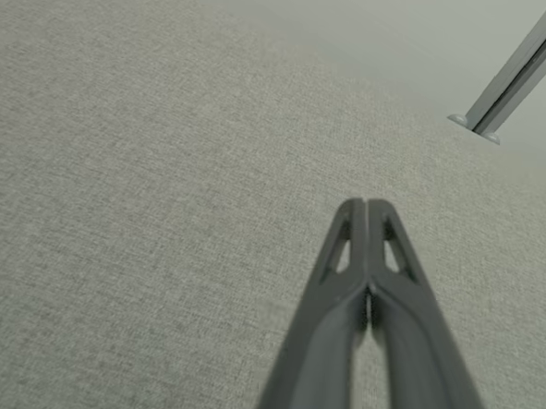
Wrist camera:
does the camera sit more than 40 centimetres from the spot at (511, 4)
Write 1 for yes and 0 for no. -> 1
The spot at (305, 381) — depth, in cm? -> 6.5 centimetres.
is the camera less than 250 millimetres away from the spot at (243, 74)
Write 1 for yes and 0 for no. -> 0
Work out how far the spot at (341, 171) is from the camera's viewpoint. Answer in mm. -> 291 millimetres.
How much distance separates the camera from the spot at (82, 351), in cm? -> 18.1 centimetres.
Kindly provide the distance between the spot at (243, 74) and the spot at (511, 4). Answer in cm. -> 50.9 centimetres.
